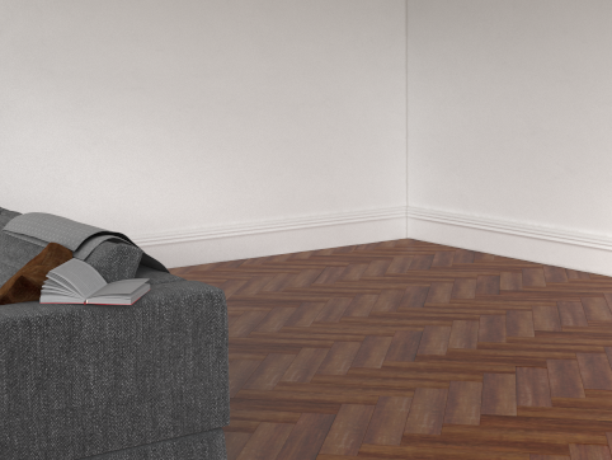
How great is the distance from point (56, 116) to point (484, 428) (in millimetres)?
3733

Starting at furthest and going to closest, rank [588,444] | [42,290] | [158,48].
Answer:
1. [158,48]
2. [588,444]
3. [42,290]

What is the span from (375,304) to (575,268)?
165 centimetres

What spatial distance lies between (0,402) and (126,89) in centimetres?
421

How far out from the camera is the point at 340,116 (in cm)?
812

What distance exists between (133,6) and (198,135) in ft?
3.15

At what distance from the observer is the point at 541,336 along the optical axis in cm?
556

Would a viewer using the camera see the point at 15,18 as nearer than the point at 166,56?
Yes

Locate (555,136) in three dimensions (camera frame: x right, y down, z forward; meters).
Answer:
(1.60, -0.60, 7.30)

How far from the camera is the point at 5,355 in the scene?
3145 millimetres

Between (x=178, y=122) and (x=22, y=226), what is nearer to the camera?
(x=22, y=226)

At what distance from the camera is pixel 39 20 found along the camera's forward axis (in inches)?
265

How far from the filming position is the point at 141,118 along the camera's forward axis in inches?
284

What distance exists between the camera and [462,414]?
4358mm

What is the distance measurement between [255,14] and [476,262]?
87.8 inches

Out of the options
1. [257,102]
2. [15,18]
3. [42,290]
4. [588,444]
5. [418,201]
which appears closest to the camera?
[42,290]

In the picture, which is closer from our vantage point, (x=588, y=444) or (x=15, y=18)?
(x=588, y=444)

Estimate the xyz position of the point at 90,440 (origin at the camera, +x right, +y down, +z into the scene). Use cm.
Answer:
(-64, 62, 333)

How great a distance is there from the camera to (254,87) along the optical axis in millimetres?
7668

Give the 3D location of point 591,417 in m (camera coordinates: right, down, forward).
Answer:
(1.06, 0.70, 4.33)

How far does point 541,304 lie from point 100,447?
11.4 ft

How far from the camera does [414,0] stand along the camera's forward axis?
8275 millimetres

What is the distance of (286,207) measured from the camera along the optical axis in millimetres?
7938
